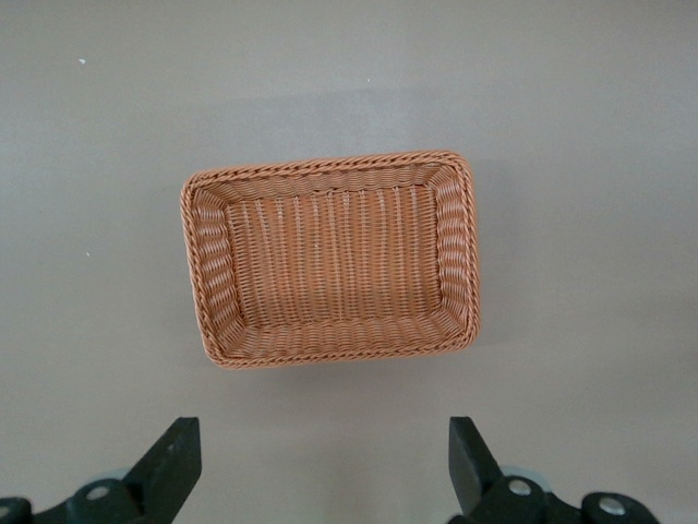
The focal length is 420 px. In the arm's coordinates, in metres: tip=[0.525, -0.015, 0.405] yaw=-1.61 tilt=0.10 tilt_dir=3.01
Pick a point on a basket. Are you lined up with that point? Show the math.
Basket: at (325, 259)
Going straight down, the gripper lands at: (347, 257)
Gap right in the picture ≈ -0.029 m
Gap up in the picture ≈ -0.001 m
Picture right, in the arm's axes = (cos(yaw), sin(yaw)) = (cos(-1.61), sin(-1.61)) = (-0.039, -0.999)
Picture up, in the arm's axes = (-sin(yaw), cos(yaw)) = (0.999, -0.039)
Move = gap right · picture right + gap up · picture up = -0.029 · (-0.039, -0.999) + (-0.001) · (0.999, -0.039) = (0.000, 0.029) m
Goal = tip + move = (0.525, -0.015) + (0.000, 0.029) = (0.525, 0.014) m
Distance to move = √(0.000² + 0.029²) = 0.029 m
Lined up (within 0.02 m)? 0.029 ≥ 0.02, so no
